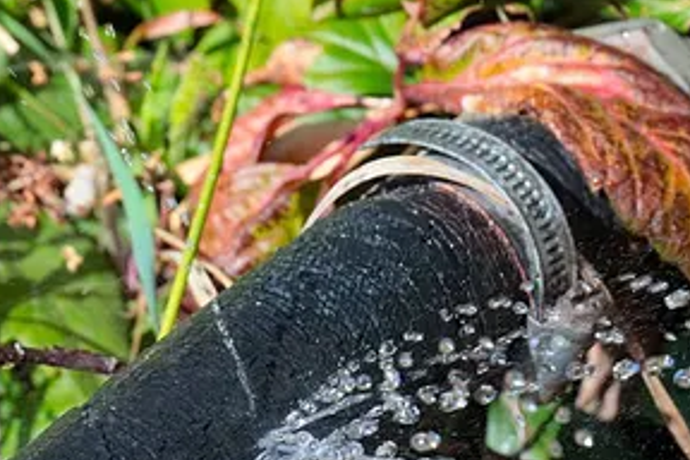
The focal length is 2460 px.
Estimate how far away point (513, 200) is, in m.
0.42
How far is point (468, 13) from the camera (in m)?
0.48
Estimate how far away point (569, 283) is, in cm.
43.3
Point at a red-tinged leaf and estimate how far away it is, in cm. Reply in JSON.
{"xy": [614, 140], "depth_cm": 43.7}
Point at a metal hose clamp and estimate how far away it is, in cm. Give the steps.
Pixel: (487, 183)
Edge pixels: (379, 135), (576, 252)
Apparent size = √((576 − 379)² + (252 − 135)²) = 229 px
True size ≈ 4.0 cm
Distance = focal length × true size / apparent size = 2460 × 4.0 / 229 = 43.0 cm
